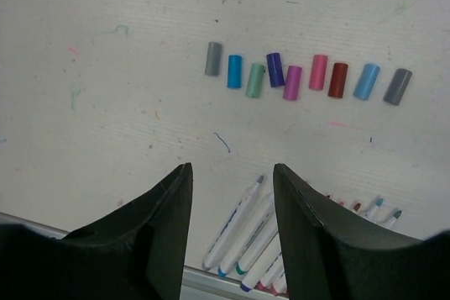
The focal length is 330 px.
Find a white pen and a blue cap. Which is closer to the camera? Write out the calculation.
White pen: pixel (220, 246), depth: about 32.7 cm
Blue cap: pixel (368, 75), depth: about 28.1 cm
Comparison: 28.1 < 32.7
Closer to the camera: blue cap
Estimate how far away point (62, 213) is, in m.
0.362
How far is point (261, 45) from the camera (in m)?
0.305
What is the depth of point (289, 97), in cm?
29.7
